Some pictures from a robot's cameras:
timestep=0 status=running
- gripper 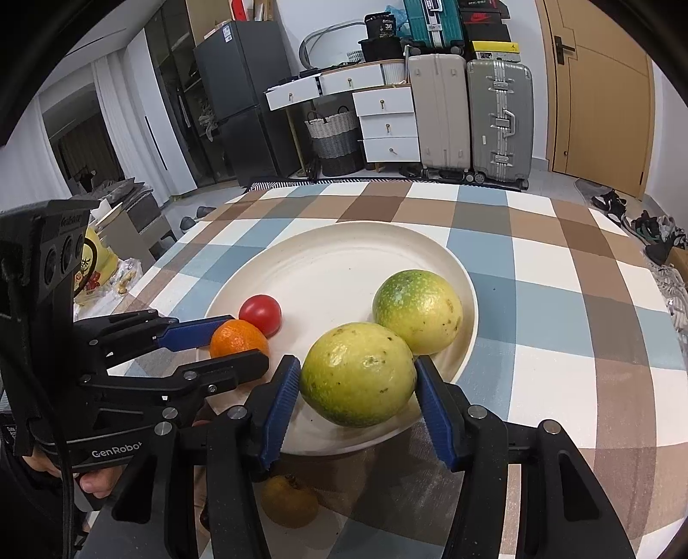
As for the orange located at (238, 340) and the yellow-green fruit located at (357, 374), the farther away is the orange.
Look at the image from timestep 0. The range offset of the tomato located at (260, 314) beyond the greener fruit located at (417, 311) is 4.4 centimeters.
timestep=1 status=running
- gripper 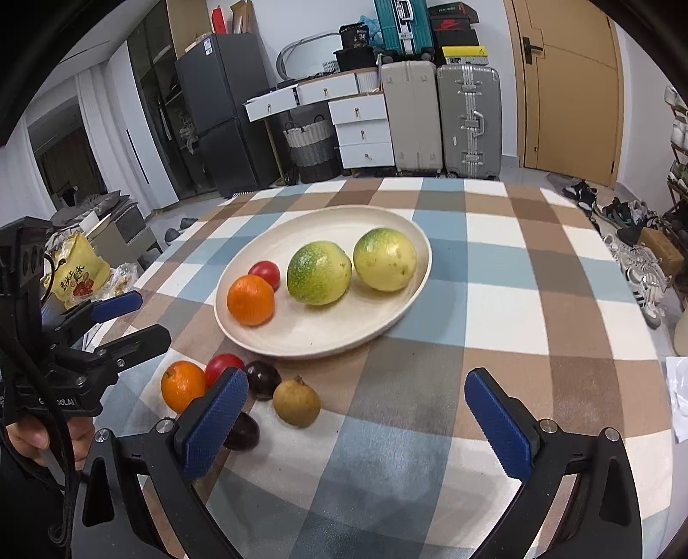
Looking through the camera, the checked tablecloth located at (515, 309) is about 19.9 centimeters away.
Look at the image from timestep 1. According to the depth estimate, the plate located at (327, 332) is 21.7 centimeters from the camera.
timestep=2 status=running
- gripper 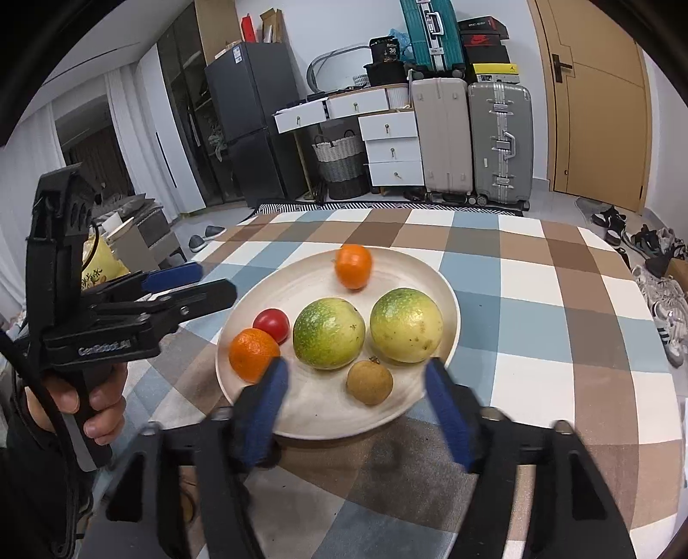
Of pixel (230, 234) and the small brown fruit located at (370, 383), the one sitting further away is pixel (230, 234).
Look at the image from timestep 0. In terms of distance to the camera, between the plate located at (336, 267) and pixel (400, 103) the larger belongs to pixel (400, 103).
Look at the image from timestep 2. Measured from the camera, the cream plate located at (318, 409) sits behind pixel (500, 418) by 11.8 centimeters.
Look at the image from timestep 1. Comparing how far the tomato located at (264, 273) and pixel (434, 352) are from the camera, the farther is the tomato located at (264, 273).
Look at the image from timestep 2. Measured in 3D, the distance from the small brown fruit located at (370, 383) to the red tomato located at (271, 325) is 10.4 centimeters.
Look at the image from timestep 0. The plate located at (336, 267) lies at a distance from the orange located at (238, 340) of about 12.5 centimeters.
